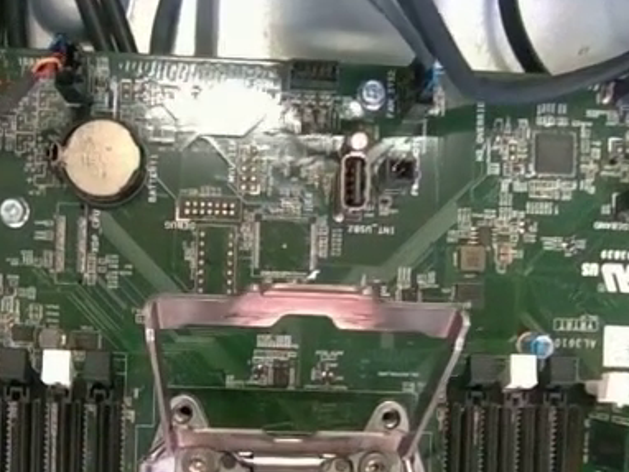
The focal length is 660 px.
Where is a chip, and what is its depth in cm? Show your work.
Pixel: (552, 147)
Opposite edges: (554, 132), (554, 175)
Size in pixels = 175 - 132 = 43 px
Physical size: about 1.2 cm
Depth = focal length * physical size / size in pixels = 660 * 1.2 / 43 = 18.4 cm
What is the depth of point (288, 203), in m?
0.18
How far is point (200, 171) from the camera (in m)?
0.18
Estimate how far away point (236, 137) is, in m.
0.18
